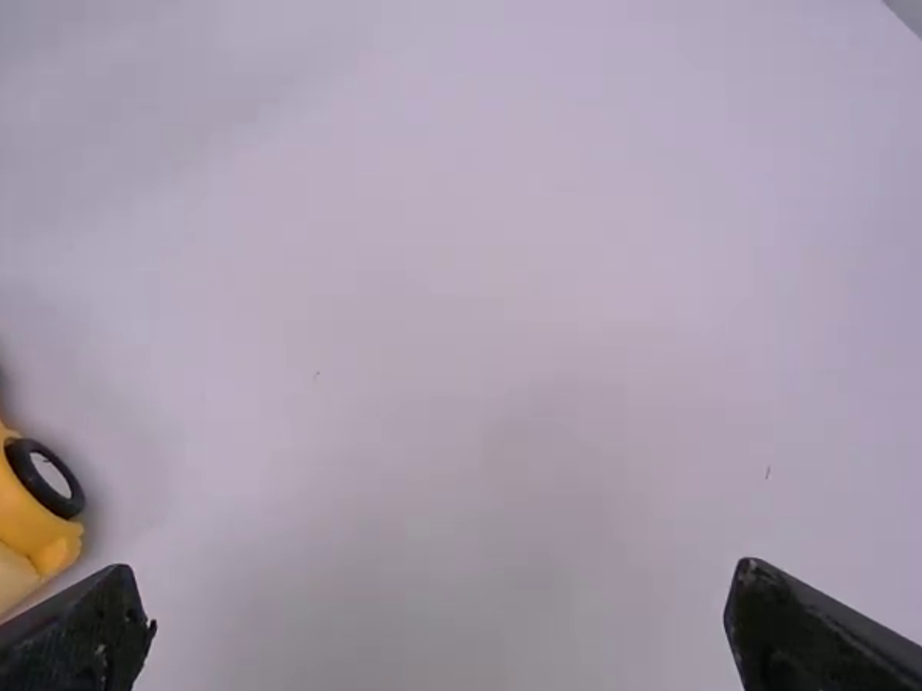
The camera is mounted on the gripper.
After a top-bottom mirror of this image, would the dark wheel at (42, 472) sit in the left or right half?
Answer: left
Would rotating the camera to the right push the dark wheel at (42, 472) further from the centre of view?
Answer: yes
